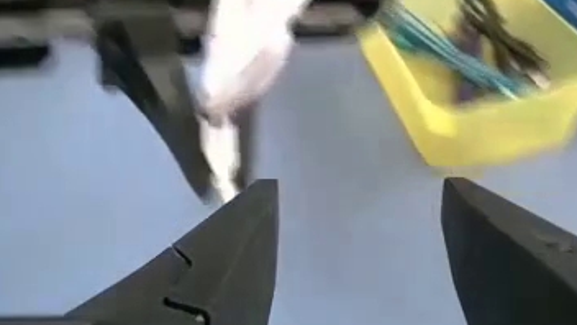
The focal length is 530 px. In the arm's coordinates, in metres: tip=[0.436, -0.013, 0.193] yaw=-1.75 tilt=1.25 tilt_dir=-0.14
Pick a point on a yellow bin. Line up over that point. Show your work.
Yellow bin: pixel (487, 58)
Going straight down, the gripper lands: below the picture
Gap right in the picture ≈ 0.104 m
Gap up in the picture ≈ 0.288 m
Picture right, in the arm's axes = (cos(yaw), sin(yaw)) = (cos(-1.75), sin(-1.75)) = (-0.178, -0.984)
Picture up, in the arm's axes = (-sin(yaw), cos(yaw)) = (0.984, -0.178)
Move = gap right × picture right + gap up × picture up = 0.104 × (-0.178, -0.984) + 0.288 × (0.984, -0.178) = (0.265, -0.154) m
Target = tip + move = (0.436, -0.013) + (0.265, -0.154) = (0.701, -0.167) m
Distance to move = √(0.265² + (-0.154)²) = 0.306 m
Lined up before the move (within 0.02 m)? 0.306 ≥ 0.02, so no
